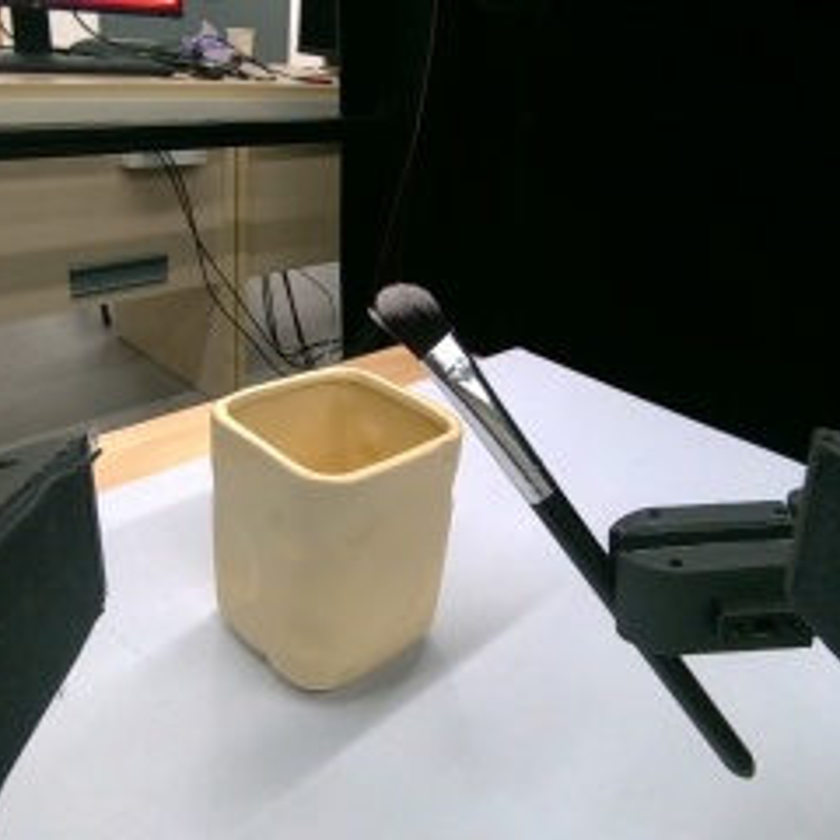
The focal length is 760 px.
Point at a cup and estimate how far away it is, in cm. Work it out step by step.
Position in the image: (337, 446)
Edge pixels: (336, 369), (336, 687)
Size in pixels = 687 - 369 = 318 px
Real size ~ 13.7 cm
Distance from the camera = focal length * real size / size in pixels = 760 * 13.7 / 318 = 32.7 cm
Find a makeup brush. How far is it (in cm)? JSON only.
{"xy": [404, 313], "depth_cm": 14.8}
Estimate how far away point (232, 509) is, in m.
0.304
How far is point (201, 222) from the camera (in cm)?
160.3
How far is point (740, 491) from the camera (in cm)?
49.0
